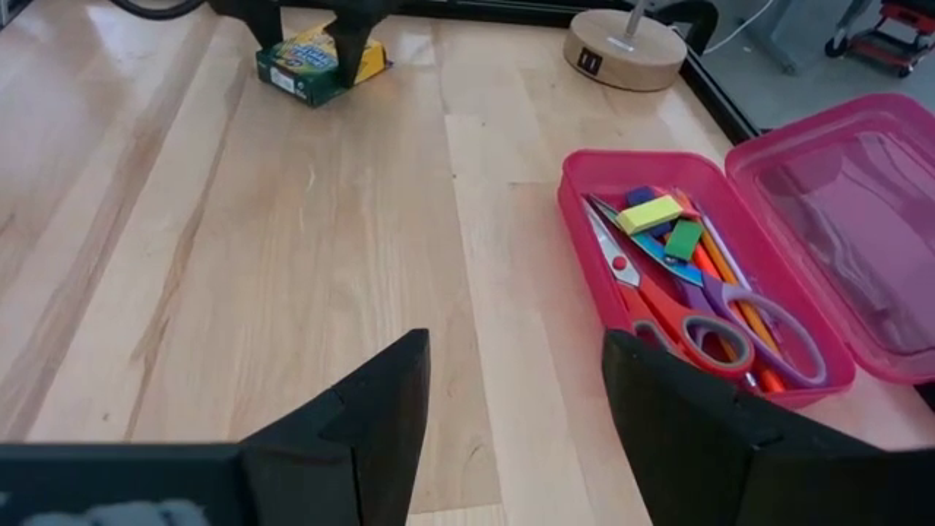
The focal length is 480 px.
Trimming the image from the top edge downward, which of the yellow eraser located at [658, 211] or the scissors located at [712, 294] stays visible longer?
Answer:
the scissors
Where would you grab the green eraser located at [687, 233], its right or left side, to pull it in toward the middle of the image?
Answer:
left
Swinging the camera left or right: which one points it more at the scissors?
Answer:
right
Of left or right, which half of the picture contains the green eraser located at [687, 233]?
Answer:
right
